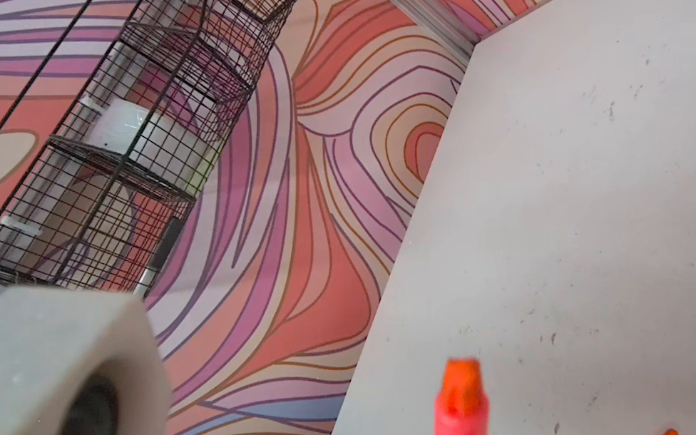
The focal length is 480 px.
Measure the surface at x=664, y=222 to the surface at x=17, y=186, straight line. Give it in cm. Best guess: 57.4 cm.
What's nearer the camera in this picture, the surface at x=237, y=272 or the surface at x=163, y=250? The surface at x=163, y=250 is in front.
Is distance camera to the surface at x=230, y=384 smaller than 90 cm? yep
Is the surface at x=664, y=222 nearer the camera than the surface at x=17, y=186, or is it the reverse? Going with the surface at x=664, y=222.
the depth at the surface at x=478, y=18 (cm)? Somewhere near 72.9 cm.
